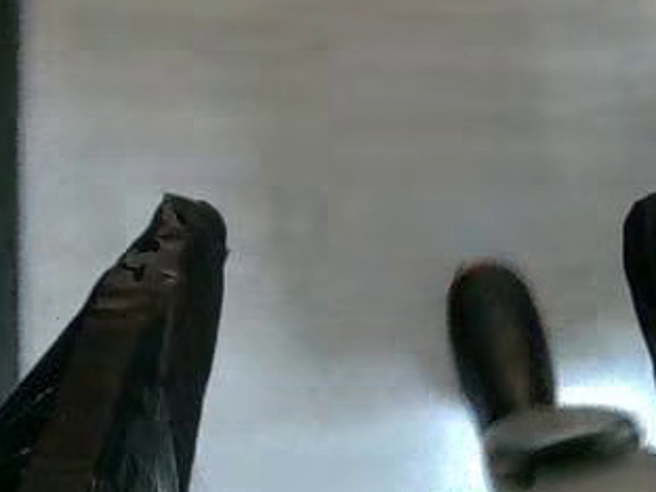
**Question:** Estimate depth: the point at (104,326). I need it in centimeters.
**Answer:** 7.7 cm

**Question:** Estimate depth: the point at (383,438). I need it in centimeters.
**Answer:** 63.7 cm

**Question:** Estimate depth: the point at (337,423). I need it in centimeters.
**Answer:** 64.0 cm

